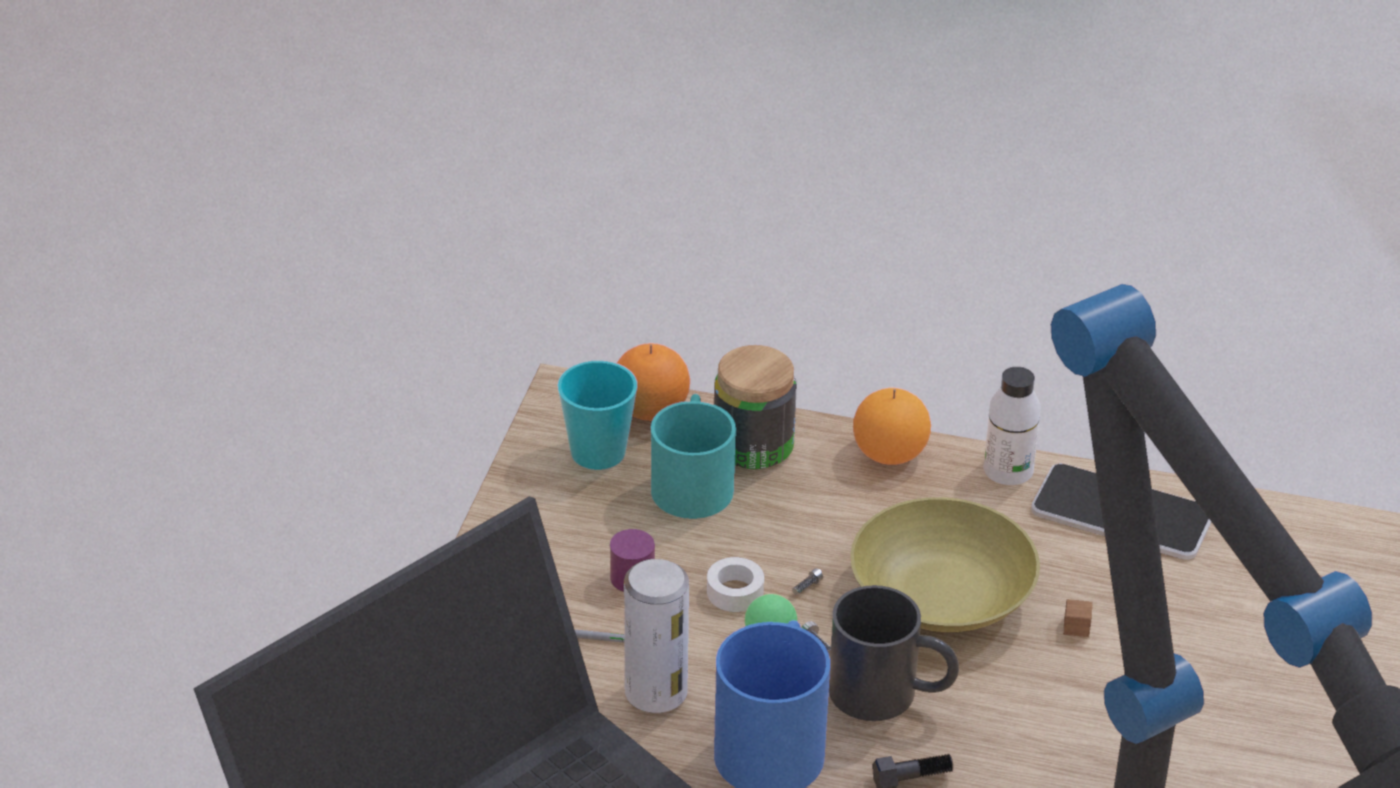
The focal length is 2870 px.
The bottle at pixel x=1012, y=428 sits 2.60m from the camera.
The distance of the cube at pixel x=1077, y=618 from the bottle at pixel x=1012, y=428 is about 0.21m.
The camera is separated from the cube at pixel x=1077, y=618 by 2.47m.
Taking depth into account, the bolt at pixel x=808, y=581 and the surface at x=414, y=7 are 2.51m apart.
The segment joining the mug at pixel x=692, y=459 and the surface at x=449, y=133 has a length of 2.07m.
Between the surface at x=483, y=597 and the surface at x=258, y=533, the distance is 1.55m.
